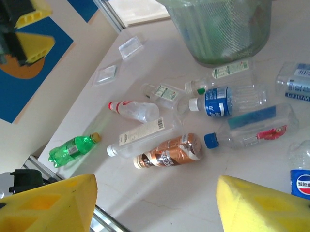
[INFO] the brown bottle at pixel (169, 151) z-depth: 391 mm
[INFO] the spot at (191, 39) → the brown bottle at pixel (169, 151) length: 278 mm
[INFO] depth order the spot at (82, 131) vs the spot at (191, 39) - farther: The spot at (82, 131)
